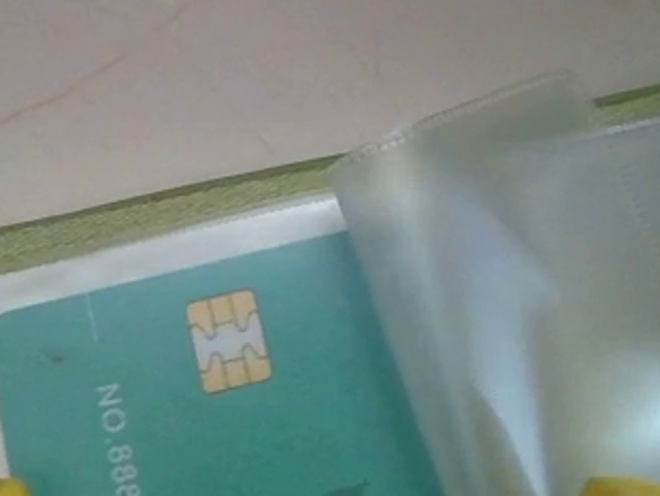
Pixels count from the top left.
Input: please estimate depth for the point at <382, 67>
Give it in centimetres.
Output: About 11.9 centimetres.
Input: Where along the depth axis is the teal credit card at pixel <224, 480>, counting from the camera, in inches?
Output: It's about 4.1 inches away.
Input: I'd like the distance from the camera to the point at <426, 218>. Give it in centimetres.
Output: It's 11.4 centimetres away.
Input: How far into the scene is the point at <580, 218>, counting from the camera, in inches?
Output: 4.7 inches.
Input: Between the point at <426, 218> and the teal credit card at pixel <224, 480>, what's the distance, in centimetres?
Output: It's about 4.3 centimetres.
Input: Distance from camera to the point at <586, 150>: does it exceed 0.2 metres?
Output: no
